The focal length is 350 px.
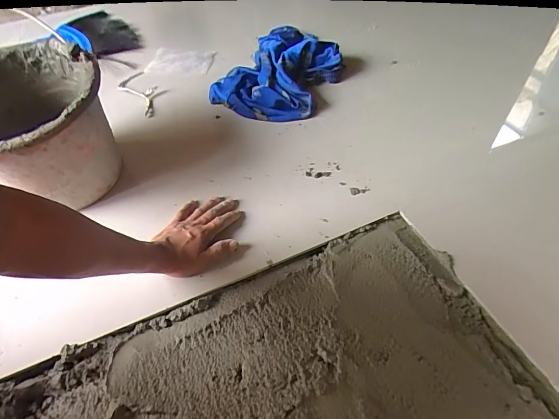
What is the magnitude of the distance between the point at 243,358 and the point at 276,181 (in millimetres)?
312

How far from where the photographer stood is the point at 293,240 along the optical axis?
54.0 centimetres

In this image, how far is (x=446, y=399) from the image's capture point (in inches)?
15.94

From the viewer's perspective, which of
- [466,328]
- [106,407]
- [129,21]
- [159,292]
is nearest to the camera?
[106,407]

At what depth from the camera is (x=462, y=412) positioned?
0.40 m

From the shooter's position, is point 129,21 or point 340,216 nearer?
point 340,216

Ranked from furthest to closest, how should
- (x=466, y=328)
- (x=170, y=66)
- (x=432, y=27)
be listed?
1. (x=170, y=66)
2. (x=432, y=27)
3. (x=466, y=328)

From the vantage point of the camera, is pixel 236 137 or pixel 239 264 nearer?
pixel 239 264

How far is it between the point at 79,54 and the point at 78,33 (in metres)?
0.57

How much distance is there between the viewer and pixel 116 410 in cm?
40.2

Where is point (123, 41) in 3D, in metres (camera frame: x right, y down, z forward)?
(-0.429, -0.462, 0.965)

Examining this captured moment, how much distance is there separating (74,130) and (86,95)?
0.177 feet

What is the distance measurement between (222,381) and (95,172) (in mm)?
389

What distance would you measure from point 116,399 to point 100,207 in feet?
1.08

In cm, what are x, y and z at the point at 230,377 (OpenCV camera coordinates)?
(-6.0, 20.3, 42.4)

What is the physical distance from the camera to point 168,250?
1.565 ft

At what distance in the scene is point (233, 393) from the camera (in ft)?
1.35

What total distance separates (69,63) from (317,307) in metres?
0.58

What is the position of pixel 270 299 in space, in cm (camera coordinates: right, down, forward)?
(-1.3, 12.7, 49.0)

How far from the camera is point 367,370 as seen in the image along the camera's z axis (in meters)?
0.42

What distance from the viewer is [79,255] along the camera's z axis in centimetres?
38.4

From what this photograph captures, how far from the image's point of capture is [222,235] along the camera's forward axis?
1.742 ft

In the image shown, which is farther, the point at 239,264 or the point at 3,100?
the point at 3,100
